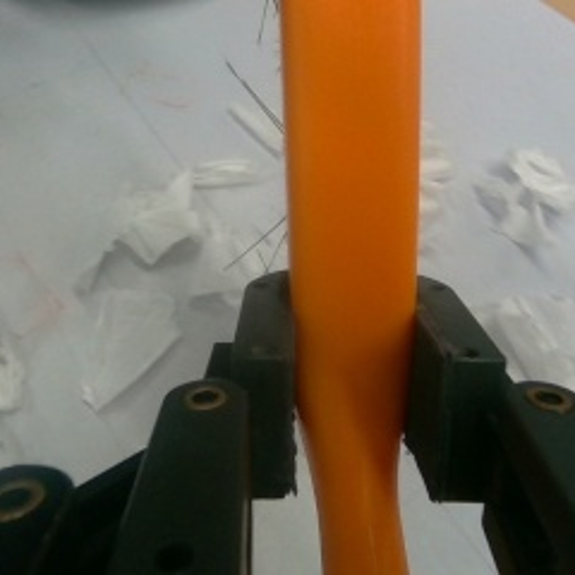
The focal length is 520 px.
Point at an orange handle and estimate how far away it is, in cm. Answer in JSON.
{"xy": [350, 39], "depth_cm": 7.8}
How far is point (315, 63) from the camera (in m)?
0.08
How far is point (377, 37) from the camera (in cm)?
7.8
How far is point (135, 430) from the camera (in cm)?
20.7
